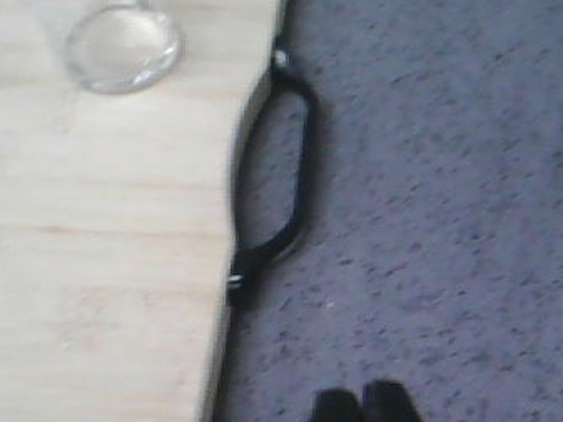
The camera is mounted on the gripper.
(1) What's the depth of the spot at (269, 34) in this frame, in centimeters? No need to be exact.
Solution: 33 centimeters.
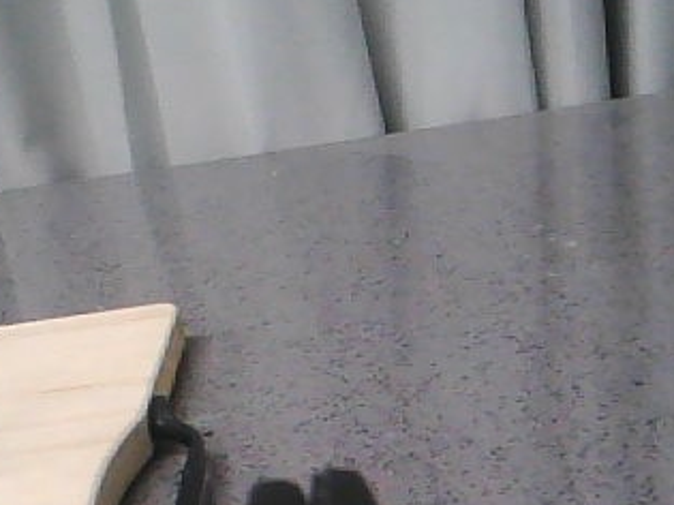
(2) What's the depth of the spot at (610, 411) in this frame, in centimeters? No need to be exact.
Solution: 35 centimeters.
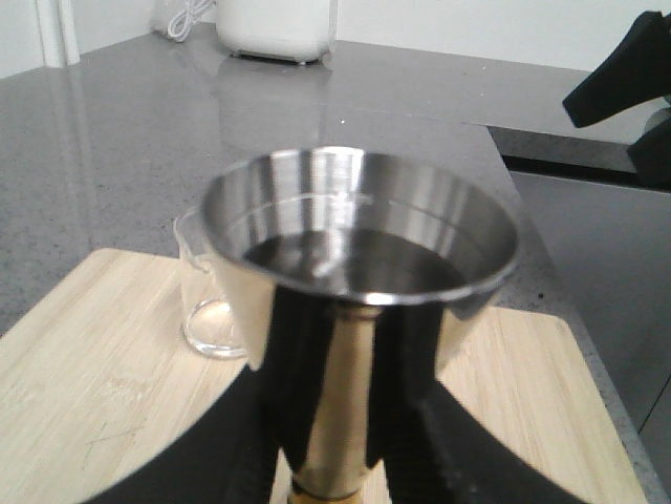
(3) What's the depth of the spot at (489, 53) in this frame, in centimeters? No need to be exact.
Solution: 117 centimeters.
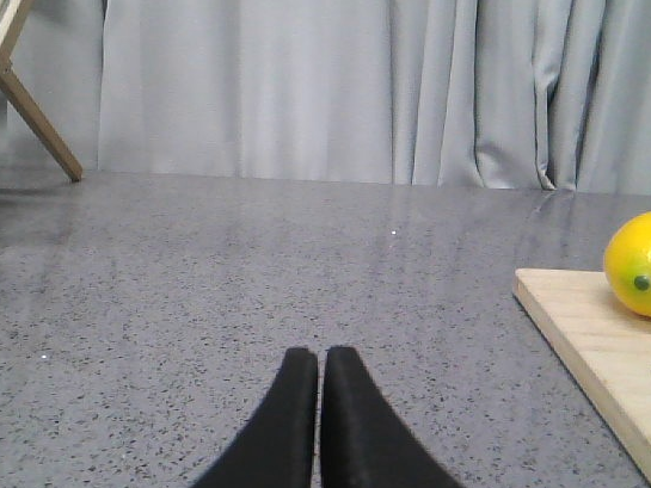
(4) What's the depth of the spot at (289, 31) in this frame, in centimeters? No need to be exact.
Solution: 69 centimeters.
